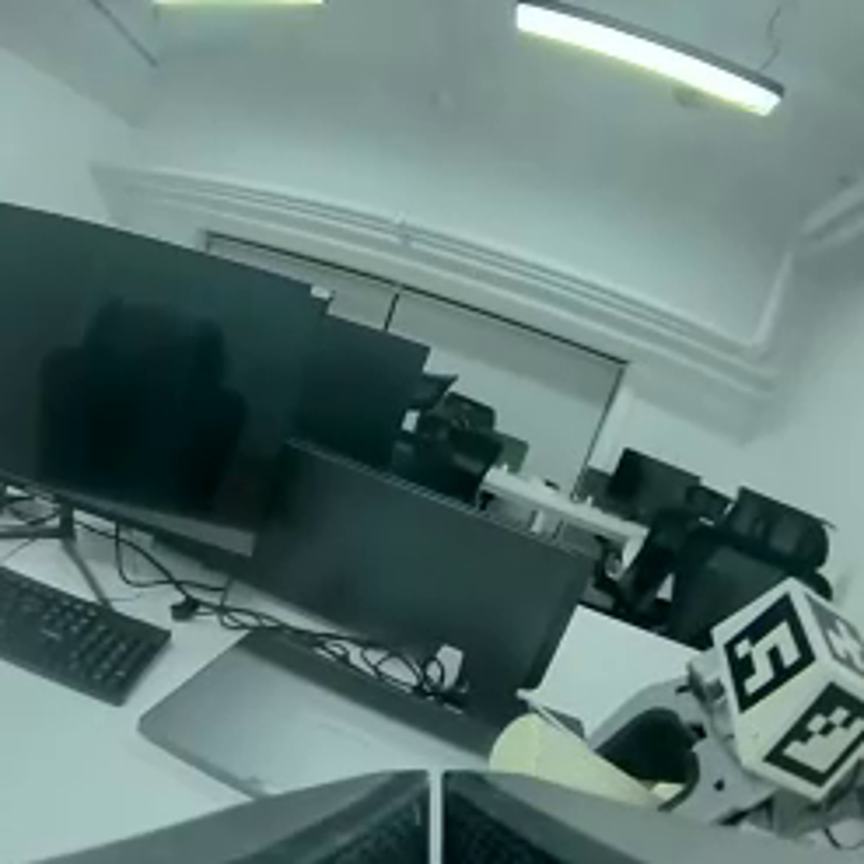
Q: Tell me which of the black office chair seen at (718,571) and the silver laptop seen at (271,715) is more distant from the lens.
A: The black office chair.
